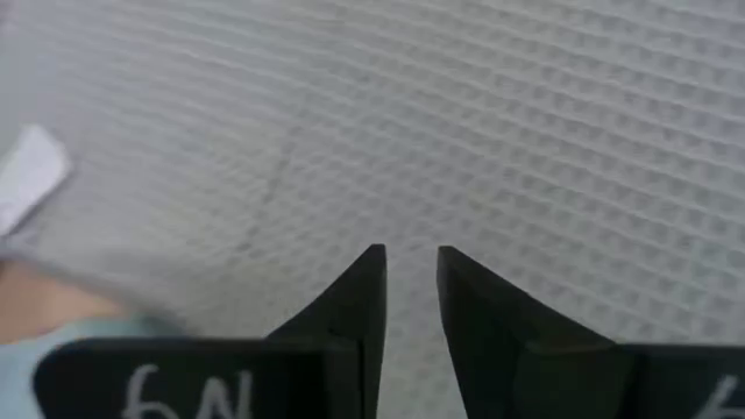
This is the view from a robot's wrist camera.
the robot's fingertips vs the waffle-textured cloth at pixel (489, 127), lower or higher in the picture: lower
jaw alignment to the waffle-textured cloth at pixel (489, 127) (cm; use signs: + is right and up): +2.8, +3.7
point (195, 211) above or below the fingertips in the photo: above
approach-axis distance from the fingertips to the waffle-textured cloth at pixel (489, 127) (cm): 3.1
